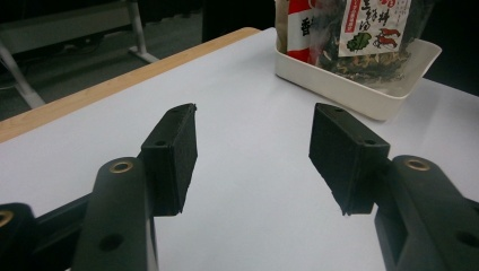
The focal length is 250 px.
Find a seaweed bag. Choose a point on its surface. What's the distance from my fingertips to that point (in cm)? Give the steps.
Where the fingertips would meet: pixel (250, 125), depth ~ 10.8 cm
Seaweed bag: pixel (365, 31), depth ~ 36.2 cm
Ahead = object depth - fingertip depth = 36.2 - 10.8 = 25.4 cm
Right of the fingertips ~ 18.2 cm
Down from the fingertips ~ -15.1 cm
Total distance = sqrt(ahead**2 + right**2 + down**2) = sqrt(25.4**2 + 18.2**2 + (-15.1)**2) = 34.7 cm
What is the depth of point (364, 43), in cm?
37.1
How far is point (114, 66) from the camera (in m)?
1.737
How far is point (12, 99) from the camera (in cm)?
137.8
